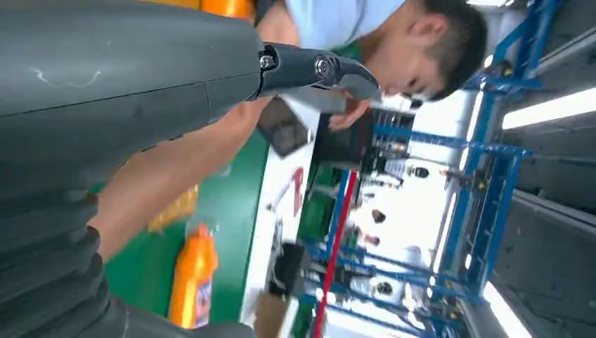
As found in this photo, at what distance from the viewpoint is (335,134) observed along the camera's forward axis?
1.969m

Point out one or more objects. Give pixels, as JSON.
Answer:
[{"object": "orange bottle", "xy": [192, 274]}]
